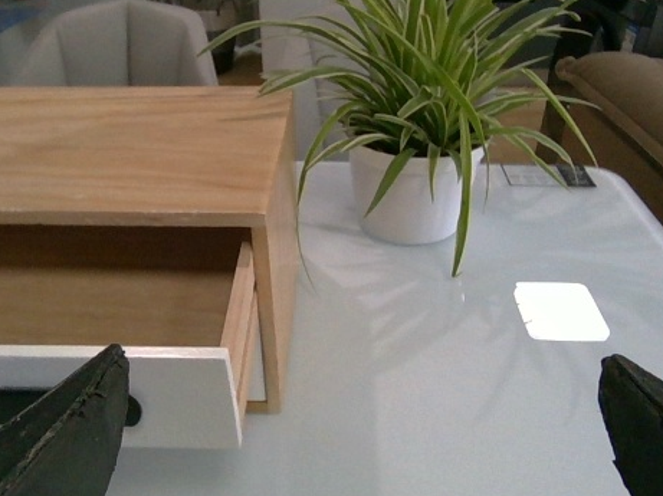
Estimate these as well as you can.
As seen in the photo, which lies farther from the camera: pixel (216,118) or pixel (183,79)? pixel (183,79)
Is the distance from the camera to pixel (288,440) greater than the distance to pixel (153,13)? Reply YES or NO. NO
What's the depth to pixel (117,296)? Give it in cm. 44.8 cm
the depth at pixel (374,227)? Give it in cm. 74.1 cm
